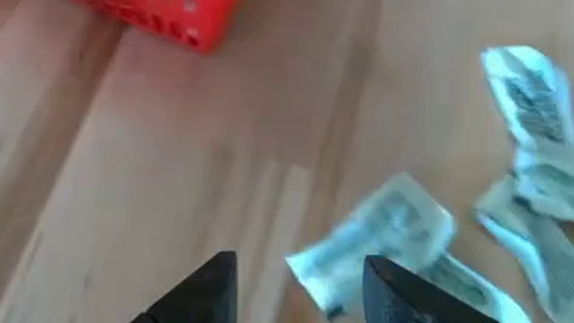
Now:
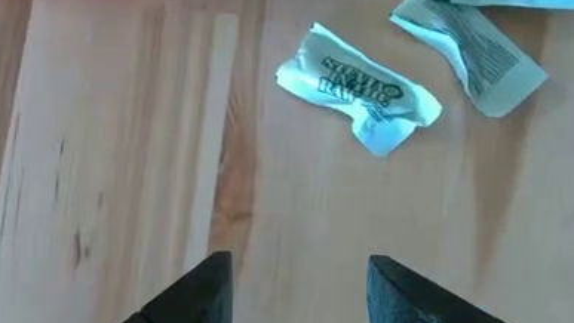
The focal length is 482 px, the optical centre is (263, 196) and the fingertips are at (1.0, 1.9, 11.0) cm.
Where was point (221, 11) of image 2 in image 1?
[295, 164]
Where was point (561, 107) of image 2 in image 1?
out of view
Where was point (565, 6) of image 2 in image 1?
out of view
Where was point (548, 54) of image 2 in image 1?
out of view
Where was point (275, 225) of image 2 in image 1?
out of view
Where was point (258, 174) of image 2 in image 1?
out of view
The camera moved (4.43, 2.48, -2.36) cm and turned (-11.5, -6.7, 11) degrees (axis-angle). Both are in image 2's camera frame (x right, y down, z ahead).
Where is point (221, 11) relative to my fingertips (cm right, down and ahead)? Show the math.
Match in image 1: (295, 164)
Lens distortion: small
Corrected for the turn = (295, 164) rotated by (11.5, 6.7, -11) degrees = (338, 52)
Shift in x = 338 - 221 = 117 px
Pixels from centre = 338 - 263 = 75 px
Depth = (focal length · move right - pixels from centre · move ahead) / shift = (482 · 4.43 - 75 · (-2.36)) / 117 = (2135.26 - (-177)) / 117 = 2312.26 / 117 = 19.8 cm
Right of the camera = (x - centre x) · depth / focal length = (221 - 263) · 19.8 / 482 = -1.7 cm
Down from the camera = (y - centre y) · depth / focal length = (11 - 196) · 19.8 / 482 = -7.6 cm
Offset = (right, down, depth) - fingertips = (-1.7, -7.6, 19.8) - (1.0, 1.9, 11.0) = (-2.7, -9.5, 8.8) cm
Between the fingers? no
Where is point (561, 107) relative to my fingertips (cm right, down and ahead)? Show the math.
Match in image 1: out of view, so can't triangulate
Estimated depth ≈ 18.8 cm
Right of the camera ≈ 11.8 cm
Down from the camera ≈ -3.5 cm
Offset = (right, down, depth) - fingertips = (11.8, -3.5, 18.8) - (1.0, 1.9, 11.0) = (10.8, -5.4, 7.8) cm
Between the fingers? no
